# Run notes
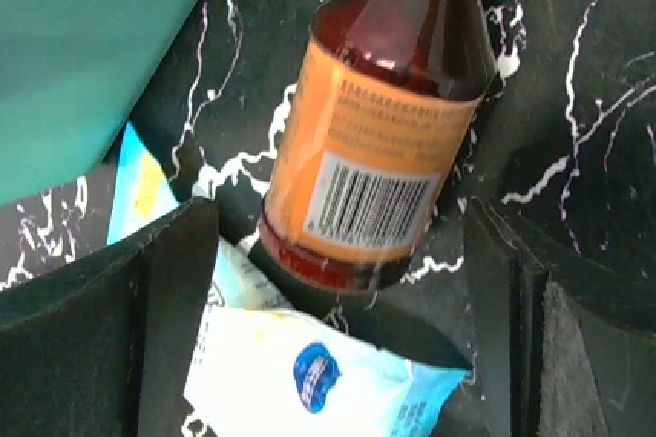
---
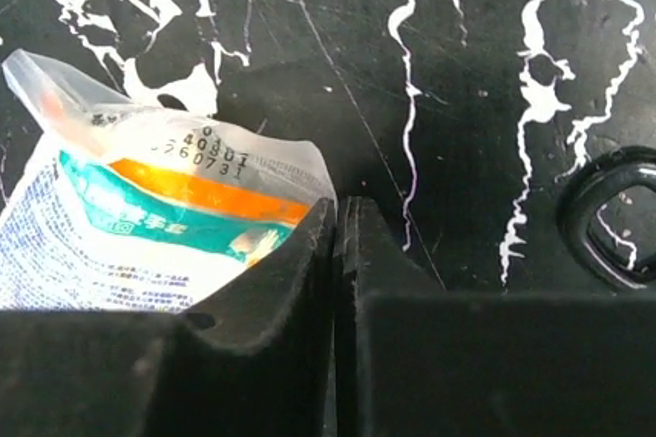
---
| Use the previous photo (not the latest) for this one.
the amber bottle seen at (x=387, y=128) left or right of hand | right |
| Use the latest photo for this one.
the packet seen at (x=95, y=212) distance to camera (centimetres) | 14.2 |
